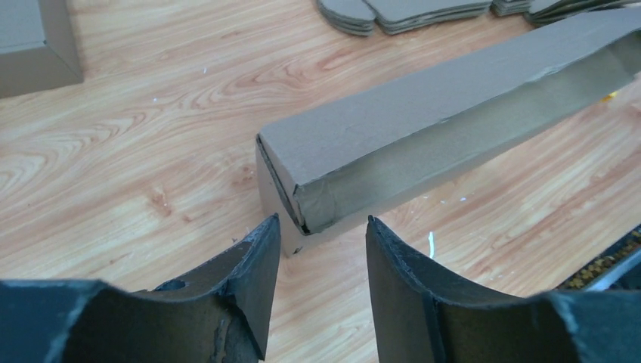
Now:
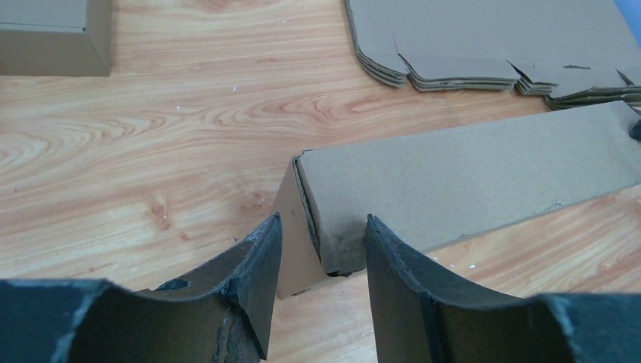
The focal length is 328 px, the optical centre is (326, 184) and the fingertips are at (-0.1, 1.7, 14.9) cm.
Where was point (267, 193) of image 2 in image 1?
[254, 166]
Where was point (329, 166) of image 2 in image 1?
[291, 135]
